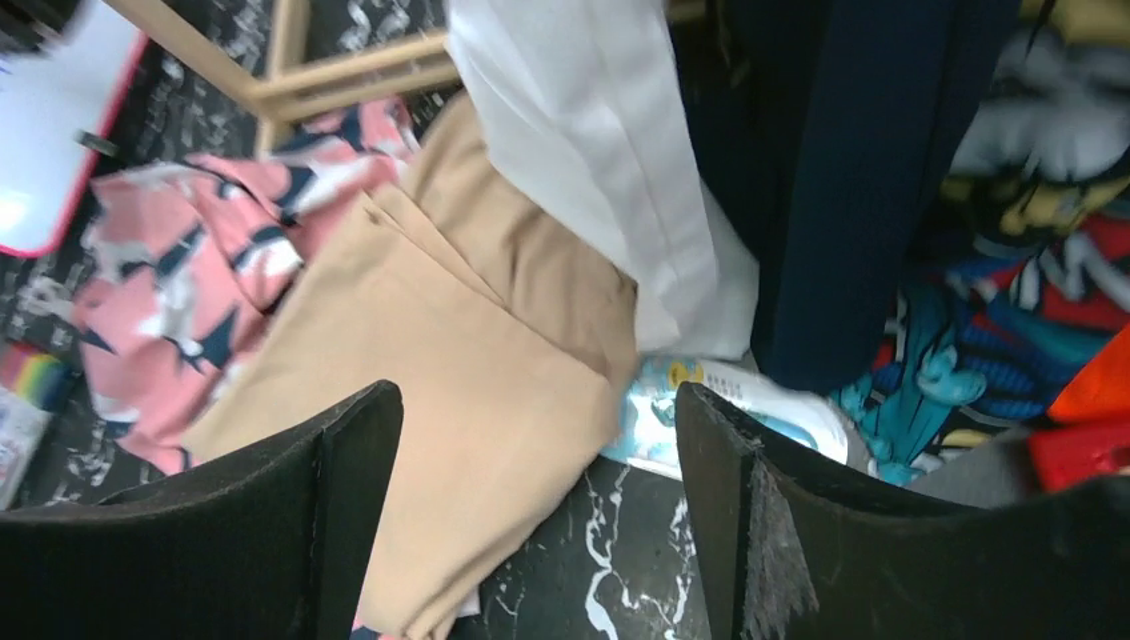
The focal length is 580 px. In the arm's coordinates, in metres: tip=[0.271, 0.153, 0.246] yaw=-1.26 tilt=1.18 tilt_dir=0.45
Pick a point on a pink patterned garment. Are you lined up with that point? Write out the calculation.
Pink patterned garment: at (205, 236)
Going straight down, the gripper lands at: (655, 446)
Gap right in the picture ≈ -0.322 m
Gap up in the picture ≈ 0.160 m
Picture right, in the arm's axes = (cos(yaw), sin(yaw)) = (cos(-1.26), sin(-1.26)) = (0.306, -0.952)
Picture up, in the arm's axes = (-sin(yaw), cos(yaw)) = (0.952, 0.306)
Move = gap right × picture right + gap up × picture up = -0.322 × (0.306, -0.952) + 0.160 × (0.952, 0.306) = (0.054, 0.356) m
Target = tip + move = (0.271, 0.153) + (0.054, 0.356) = (0.325, 0.509) m
Length of the move = √(0.054² + 0.356²) = 0.360 m
Lined up (within 0.02 m)? 0.360 ≥ 0.02, so no
